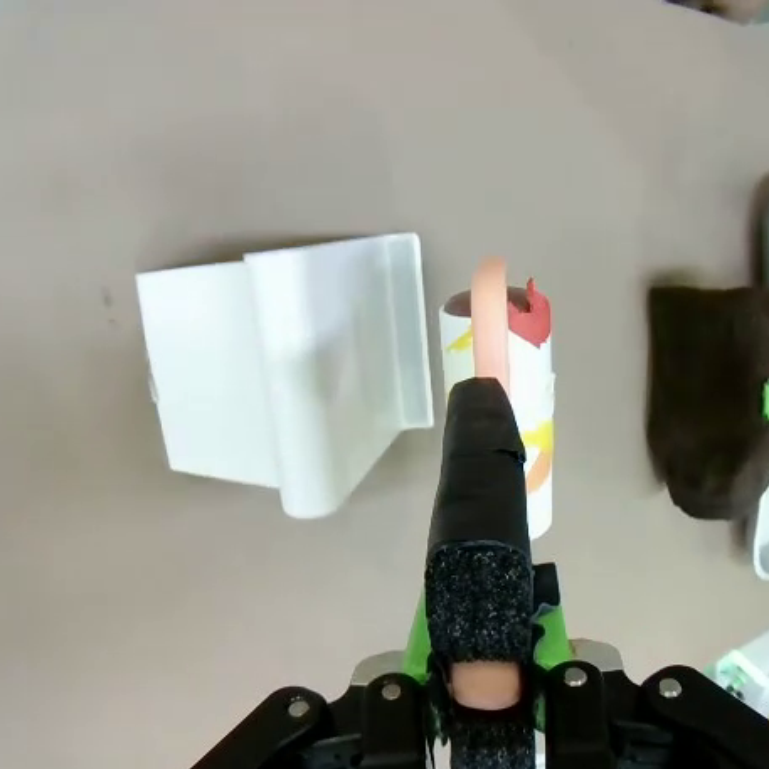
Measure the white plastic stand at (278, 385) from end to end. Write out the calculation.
Real size: about 14.5 cm
Endpoints: (157, 403), (427, 365)
Size in the image = sqrt((427 - 157)^2 + (403 - 365)^2) = 273 px
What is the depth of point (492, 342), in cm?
19.8
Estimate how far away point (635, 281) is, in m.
0.390
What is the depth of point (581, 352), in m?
0.387
